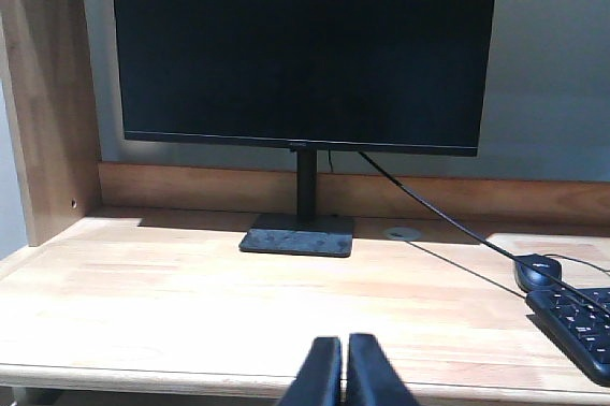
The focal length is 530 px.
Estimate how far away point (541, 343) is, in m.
0.619
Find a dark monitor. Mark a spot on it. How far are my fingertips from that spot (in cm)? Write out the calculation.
Where the fingertips would meet: pixel (343, 372), depth ≈ 12.0 cm
Dark monitor: pixel (305, 70), depth ≈ 80.6 cm
Ahead = object depth - fingertip depth = 80.6 - 12.0 = 68.6 cm
Right of the fingertips ≈ -5.8 cm
Down from the fingertips ≈ -28.7 cm
Straight-line distance = √(ahead² + right² + down²) = √(68.6² + (-5.8)² + (-28.7)²) = 74.6 cm
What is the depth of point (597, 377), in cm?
54.5
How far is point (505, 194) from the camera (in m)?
1.013
